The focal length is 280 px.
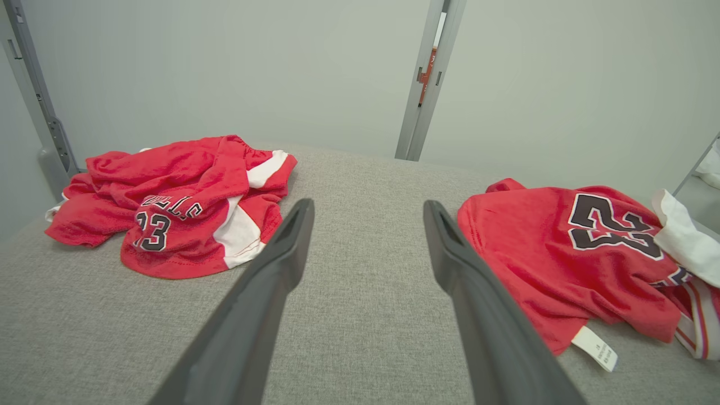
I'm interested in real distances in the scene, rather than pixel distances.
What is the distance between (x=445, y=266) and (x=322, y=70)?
2.323ft

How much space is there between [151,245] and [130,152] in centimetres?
79.3

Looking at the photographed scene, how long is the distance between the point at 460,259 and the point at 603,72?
0.944m

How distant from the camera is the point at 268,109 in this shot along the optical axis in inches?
29.13

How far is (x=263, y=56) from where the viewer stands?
67.4 cm

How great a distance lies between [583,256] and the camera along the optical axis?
0.853 feet

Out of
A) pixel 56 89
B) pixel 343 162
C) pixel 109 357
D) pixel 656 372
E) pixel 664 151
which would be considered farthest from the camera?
pixel 664 151

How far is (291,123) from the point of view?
0.762 meters

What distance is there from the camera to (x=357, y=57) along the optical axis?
68.1 centimetres

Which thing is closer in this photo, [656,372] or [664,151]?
[656,372]

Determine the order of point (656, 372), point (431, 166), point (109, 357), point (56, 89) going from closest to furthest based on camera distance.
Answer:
1. point (109, 357)
2. point (656, 372)
3. point (431, 166)
4. point (56, 89)

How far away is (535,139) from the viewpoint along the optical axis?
79.4cm

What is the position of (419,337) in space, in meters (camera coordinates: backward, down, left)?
(-0.208, 0.110, -0.047)

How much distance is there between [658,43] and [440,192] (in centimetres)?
81.5

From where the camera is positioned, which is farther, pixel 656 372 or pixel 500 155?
pixel 500 155

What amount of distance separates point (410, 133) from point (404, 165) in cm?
34.4

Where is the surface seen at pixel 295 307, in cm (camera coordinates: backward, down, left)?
(-21.2, 8.9, 4.9)

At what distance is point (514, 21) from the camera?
0.643 meters

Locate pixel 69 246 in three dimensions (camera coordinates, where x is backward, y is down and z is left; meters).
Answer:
(-0.230, 0.047, 0.255)

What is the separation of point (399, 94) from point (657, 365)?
2.208 feet

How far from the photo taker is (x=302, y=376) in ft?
0.579

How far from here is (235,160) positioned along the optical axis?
297 millimetres

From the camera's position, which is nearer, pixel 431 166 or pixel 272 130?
pixel 431 166
